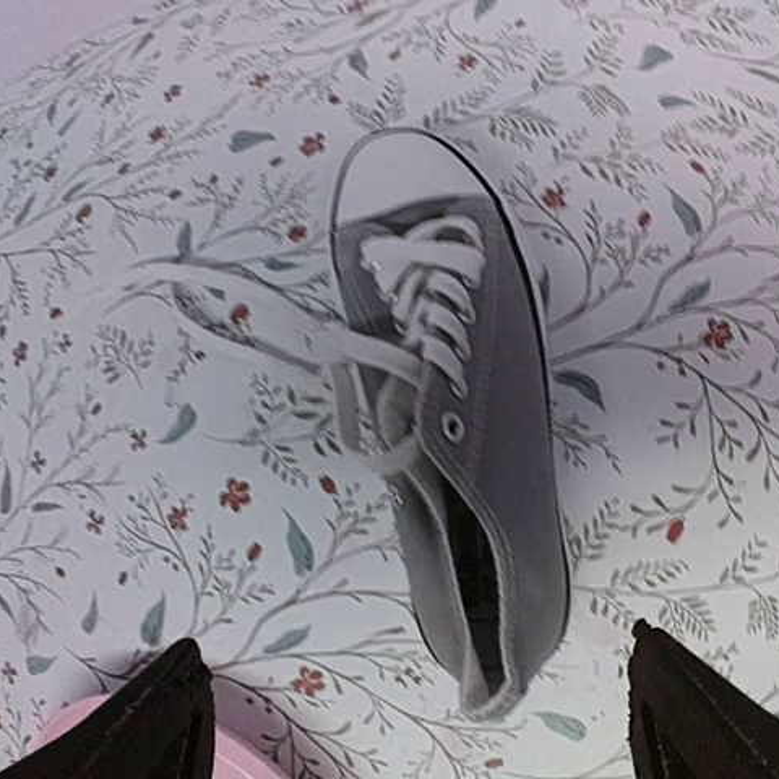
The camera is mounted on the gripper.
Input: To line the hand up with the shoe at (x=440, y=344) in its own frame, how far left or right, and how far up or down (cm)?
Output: 0.9 cm to the right, then 2.0 cm up.
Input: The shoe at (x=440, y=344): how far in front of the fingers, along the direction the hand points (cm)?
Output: About 11.3 cm.
